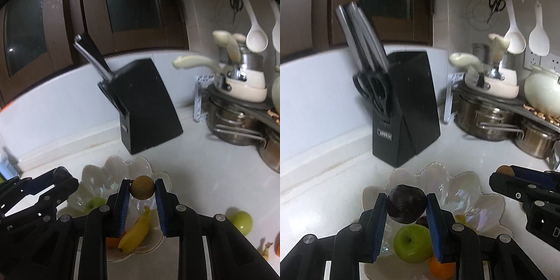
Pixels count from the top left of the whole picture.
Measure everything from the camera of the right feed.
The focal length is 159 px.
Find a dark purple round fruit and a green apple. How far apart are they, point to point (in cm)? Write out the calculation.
Dark purple round fruit: at (406, 207), depth ≈ 10.6 cm
Green apple: at (413, 243), depth ≈ 16.0 cm
Offset in the image plane ≈ 6.2 cm
Depth offset = 16.0 - 10.6 = 5.4 cm
Distance = √(offset in the image plane² + depth offset²) = √(6.2² + 5.4²) = 8.2 cm
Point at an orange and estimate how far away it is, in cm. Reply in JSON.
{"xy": [440, 269], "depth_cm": 13.8}
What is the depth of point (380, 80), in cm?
21.7
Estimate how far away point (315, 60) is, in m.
0.215
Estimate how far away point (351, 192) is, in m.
0.287
